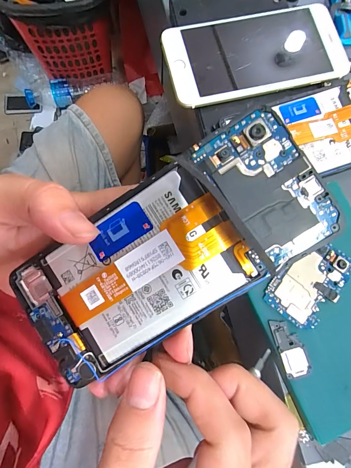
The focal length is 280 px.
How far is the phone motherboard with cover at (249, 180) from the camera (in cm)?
13.4
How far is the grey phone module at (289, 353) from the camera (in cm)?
19.9
